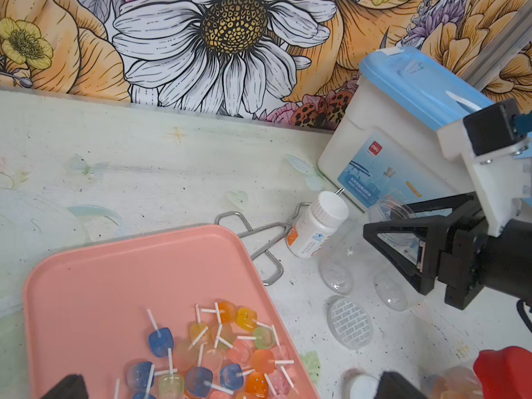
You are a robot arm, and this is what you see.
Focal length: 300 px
Of the left or right border of the picture, which does the pink tray seen at (90, 291) sit away from? -> right
Which way should I slide the crop box to centre the red lid, right or left? -> right
Would a hand coming straight in from the right edge of the frame pass the small white bottle seen at (317, 224)'s horizontal position before reaching the red lid's? -> no
Would turning the camera to the left make the pink tray seen at (90, 291) drift toward the edge of the frame? -> no
If you crop this photo from the top edge downward, is the red lid the last of the two to be cut away, compared with the small white bottle seen at (317, 224)? -> yes
